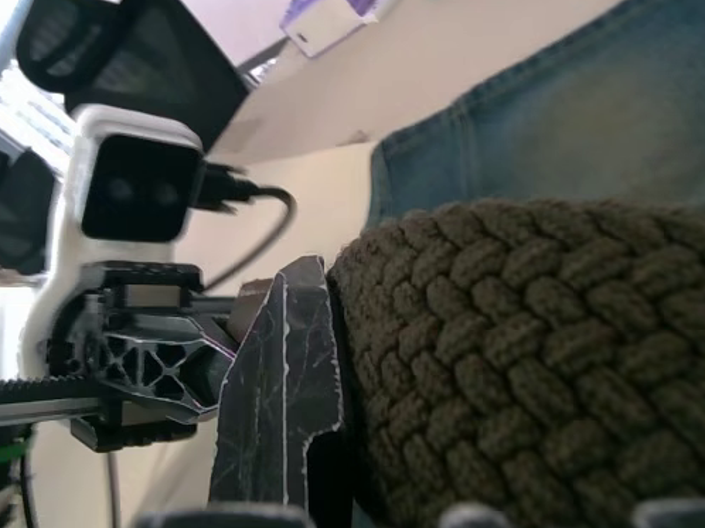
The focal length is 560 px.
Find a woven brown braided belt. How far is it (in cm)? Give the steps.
Pixel: (551, 351)
Edges: (541, 201), (551, 525)
Size in pixels = sqrt((551 - 541)^2 + (525 - 201)^2) = 324 px
Actual size ≈ 3.8 cm
Depth = focal length * actual size / size in pixels = 560 * 3.8 / 324 = 6.6 cm
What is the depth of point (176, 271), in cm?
19.9
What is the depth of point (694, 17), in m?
0.26
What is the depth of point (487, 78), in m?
0.36
